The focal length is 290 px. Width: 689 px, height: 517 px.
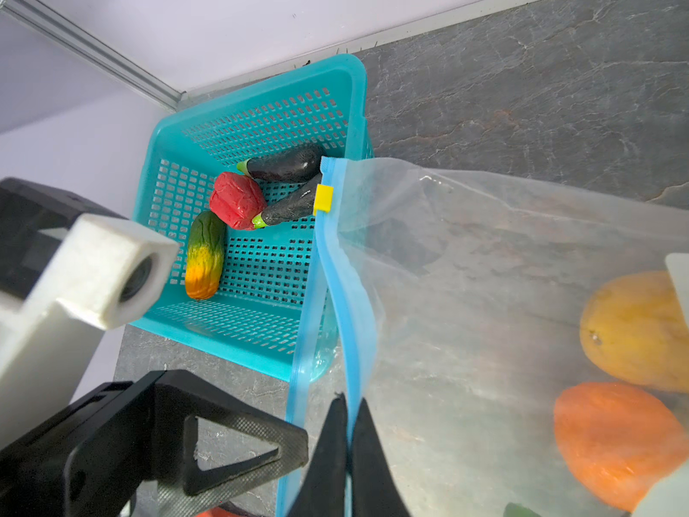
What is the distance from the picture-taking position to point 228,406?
5.79 inches

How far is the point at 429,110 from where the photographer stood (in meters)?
0.314

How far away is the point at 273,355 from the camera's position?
0.247m

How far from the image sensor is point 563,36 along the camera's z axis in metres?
0.257

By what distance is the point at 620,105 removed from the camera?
22.9 cm

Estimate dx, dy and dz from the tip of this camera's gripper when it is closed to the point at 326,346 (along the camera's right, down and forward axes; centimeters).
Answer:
(-1.2, 1.2, 11.6)

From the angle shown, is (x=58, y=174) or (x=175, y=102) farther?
(x=175, y=102)

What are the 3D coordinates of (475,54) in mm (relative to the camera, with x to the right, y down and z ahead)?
(137, -201, 296)

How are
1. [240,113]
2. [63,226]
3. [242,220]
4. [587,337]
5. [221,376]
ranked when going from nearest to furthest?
1. [63,226]
2. [587,337]
3. [240,113]
4. [242,220]
5. [221,376]

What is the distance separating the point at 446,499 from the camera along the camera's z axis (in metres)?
0.255

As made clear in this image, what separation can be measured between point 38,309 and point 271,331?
0.231m

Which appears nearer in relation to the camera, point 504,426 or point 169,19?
point 504,426

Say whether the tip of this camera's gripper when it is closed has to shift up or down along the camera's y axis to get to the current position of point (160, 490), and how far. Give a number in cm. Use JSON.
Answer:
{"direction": "down", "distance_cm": 6.1}

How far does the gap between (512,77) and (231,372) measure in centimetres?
46.9

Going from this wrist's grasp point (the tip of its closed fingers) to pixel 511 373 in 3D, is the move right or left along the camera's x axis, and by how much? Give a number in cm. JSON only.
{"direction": "right", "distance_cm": 13.6}

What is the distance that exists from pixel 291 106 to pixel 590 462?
37.4 cm

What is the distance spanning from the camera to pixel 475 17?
306 millimetres

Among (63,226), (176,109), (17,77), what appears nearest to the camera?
(63,226)

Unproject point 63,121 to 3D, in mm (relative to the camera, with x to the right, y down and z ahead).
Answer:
(-504, -230, 516)

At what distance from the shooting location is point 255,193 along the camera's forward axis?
15.80 inches

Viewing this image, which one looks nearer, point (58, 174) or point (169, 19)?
point (169, 19)

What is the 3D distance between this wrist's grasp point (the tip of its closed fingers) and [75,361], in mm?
102

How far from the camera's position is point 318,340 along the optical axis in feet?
0.670

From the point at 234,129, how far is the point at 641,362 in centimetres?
43.5

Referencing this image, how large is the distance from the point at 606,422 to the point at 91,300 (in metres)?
0.274

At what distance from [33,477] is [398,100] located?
377 millimetres

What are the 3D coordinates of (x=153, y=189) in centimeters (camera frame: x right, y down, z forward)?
(-27.7, -9.4, 41.9)
